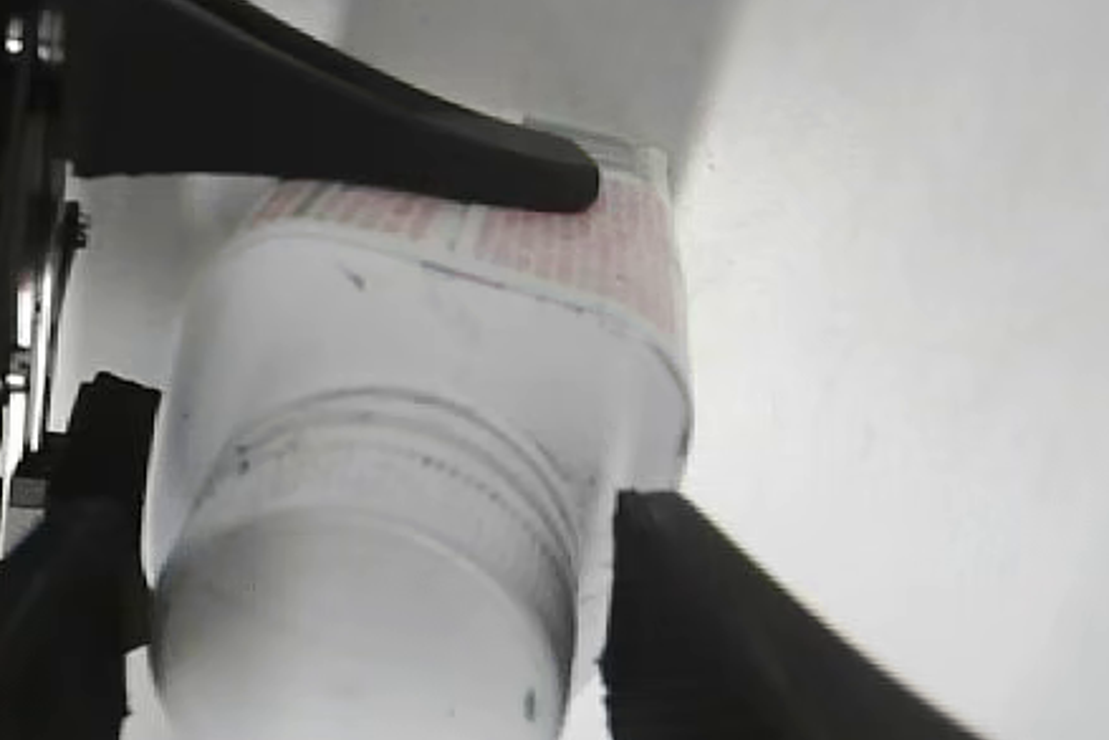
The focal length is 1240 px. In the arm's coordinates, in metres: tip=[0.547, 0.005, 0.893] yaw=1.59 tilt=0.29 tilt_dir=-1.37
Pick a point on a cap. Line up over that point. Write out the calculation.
Cap: at (362, 652)
Spot straight below the gripper: (368, 587)
Gap right in the image ≈ 0.003 m
Gap up in the image ≈ 0.007 m, after correcting for the viewing angle (in raw pixels, the point is below the landing spot)
Image right, in the arm's axes = (cos(yaw), sin(yaw)) = (cos(1.59), sin(1.59)) = (-0.019, 1.000)
Image up, in the arm's axes = (-sin(yaw), cos(yaw)) = (-1.000, -0.019)
Move = gap right × image right + gap up × image up = 0.003 × (-0.019, 1.000) + 0.007 × (-1.000, -0.019) = (-0.007, 0.003) m
Target = tip + move = (0.547, 0.005) + (-0.007, 0.003) = (0.540, 0.008) m
Length of the move = √((-0.007)² + 0.003²) = 0.008 m
Lined up to begin with (within 0.02 m)? 0.008 < 0.02, so yes
